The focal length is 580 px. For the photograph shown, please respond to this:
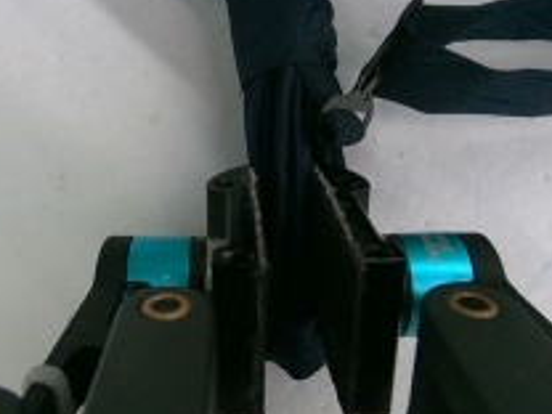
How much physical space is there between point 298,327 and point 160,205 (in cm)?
4.0

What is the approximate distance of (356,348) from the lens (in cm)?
7.1

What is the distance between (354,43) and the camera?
0.120 meters

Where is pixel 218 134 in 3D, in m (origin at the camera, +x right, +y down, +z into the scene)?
(-0.012, -0.015, 0.115)

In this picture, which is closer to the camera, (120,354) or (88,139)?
(120,354)

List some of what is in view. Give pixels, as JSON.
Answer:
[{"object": "dark navy bow tie", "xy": [277, 22]}]

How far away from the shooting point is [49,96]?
0.110 m

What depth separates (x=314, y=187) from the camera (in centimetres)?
8.4

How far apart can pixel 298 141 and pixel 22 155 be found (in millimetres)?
58

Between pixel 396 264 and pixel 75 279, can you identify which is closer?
pixel 396 264

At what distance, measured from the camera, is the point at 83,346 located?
65 mm

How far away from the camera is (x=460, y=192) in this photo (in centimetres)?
12.3

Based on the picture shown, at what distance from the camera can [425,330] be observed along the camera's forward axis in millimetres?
66

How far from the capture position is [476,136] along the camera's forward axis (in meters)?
0.124

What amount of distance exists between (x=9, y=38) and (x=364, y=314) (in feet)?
0.288

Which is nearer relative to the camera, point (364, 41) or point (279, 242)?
point (279, 242)

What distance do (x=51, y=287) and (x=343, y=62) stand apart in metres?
0.074

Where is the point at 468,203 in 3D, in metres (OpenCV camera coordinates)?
(0.039, -0.001, 0.123)
